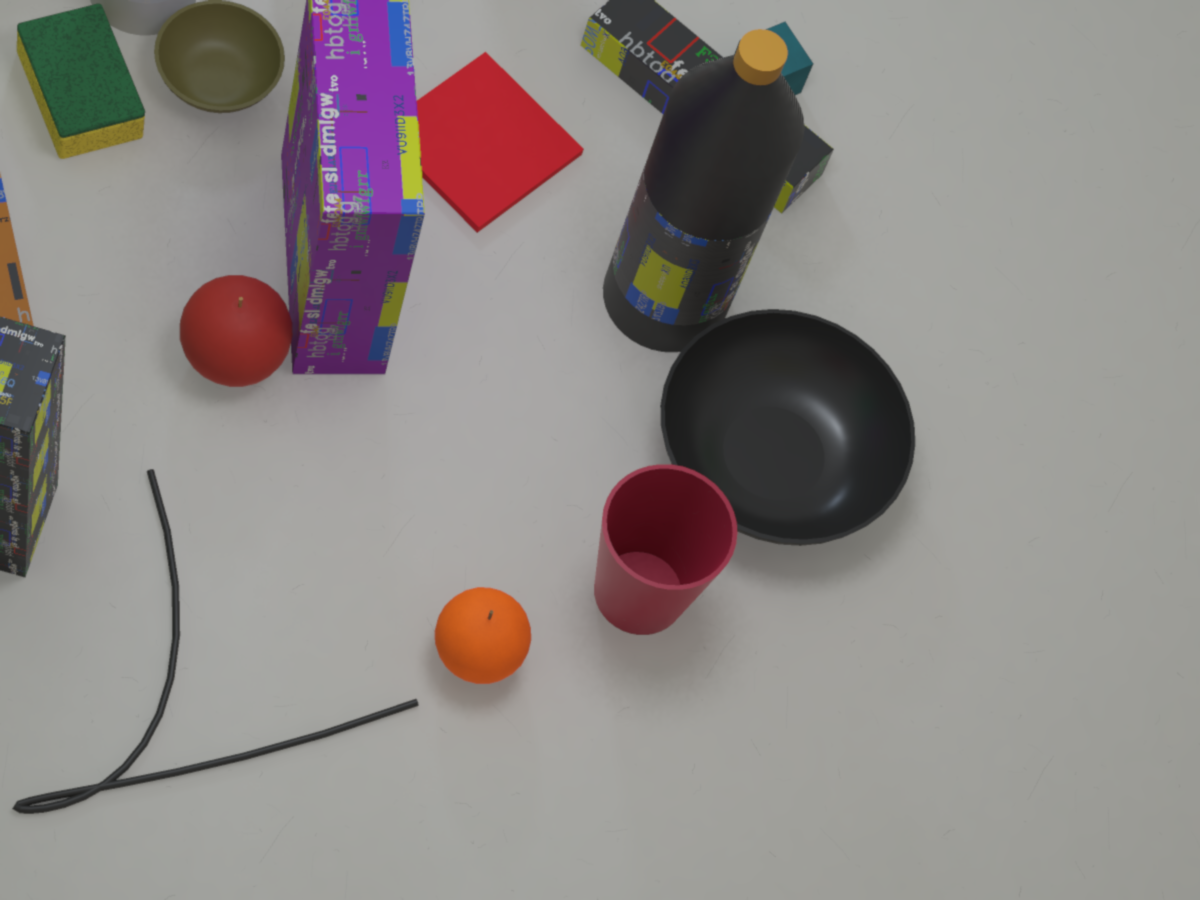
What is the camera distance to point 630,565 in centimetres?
210.8

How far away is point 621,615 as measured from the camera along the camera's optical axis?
81.30 inches

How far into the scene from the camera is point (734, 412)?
7.124 feet

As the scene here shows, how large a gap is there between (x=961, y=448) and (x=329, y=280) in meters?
0.467

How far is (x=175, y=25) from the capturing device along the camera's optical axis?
2.207 meters

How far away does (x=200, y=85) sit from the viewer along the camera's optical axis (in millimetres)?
2212

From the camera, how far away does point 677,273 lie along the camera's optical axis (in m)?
2.093

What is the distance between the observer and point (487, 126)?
2.233 meters

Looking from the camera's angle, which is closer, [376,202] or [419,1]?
[376,202]

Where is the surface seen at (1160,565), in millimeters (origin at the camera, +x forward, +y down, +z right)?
(2182, 79, 382)

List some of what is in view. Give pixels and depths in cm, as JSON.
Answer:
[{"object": "box", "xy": [351, 184], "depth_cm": 195.2}, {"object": "tile", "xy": [488, 142], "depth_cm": 222.7}]

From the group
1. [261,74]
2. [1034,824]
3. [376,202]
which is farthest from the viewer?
[261,74]

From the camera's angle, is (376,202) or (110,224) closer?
(376,202)

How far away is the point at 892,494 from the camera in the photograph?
2118 millimetres

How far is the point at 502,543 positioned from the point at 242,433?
186mm

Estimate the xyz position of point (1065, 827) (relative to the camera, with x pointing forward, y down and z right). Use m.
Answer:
(2.084, 0.246, 0.303)

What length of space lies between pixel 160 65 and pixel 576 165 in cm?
29.6

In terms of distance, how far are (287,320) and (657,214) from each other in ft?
0.829
